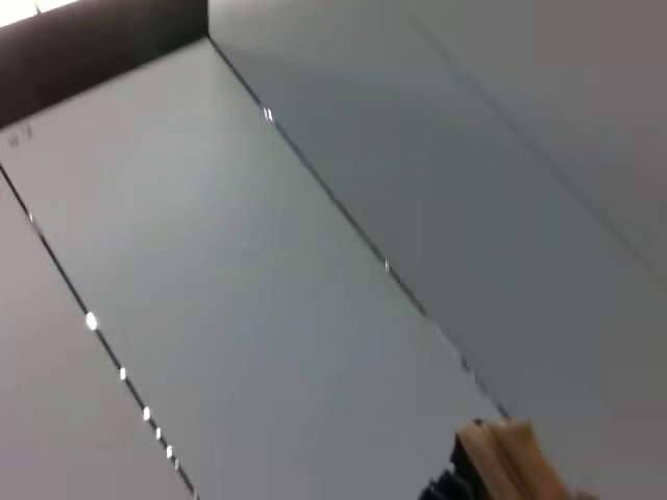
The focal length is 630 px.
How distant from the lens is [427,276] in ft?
2.855

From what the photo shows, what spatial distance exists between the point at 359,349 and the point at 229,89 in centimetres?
51.6

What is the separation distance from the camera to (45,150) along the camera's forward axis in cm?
100.9

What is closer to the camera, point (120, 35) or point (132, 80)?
point (132, 80)

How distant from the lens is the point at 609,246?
1.853 ft

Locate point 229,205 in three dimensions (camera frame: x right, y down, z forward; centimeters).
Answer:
(-17.5, -7.3, 99.9)

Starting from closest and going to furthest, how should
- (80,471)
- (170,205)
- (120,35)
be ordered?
(80,471), (170,205), (120,35)

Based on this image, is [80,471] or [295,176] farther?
[295,176]

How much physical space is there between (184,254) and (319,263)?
203 millimetres

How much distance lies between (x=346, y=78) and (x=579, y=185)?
0.357 meters

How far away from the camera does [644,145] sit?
486mm

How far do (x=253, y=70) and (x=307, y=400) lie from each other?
0.538 meters

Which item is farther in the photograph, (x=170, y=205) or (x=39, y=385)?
(x=170, y=205)

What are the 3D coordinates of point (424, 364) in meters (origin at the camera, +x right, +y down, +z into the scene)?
(0.122, 0.164, 0.916)

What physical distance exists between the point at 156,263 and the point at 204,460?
11.66 inches

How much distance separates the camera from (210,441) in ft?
2.755

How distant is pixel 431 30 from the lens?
0.629 m

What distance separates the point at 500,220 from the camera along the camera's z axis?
675 millimetres

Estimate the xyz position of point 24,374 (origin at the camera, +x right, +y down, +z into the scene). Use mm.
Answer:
(-421, 164, 849)

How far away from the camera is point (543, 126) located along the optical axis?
56.3 cm

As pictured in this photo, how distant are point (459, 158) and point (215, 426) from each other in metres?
0.476

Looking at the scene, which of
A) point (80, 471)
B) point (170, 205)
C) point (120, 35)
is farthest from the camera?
point (120, 35)

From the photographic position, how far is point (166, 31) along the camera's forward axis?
2801mm
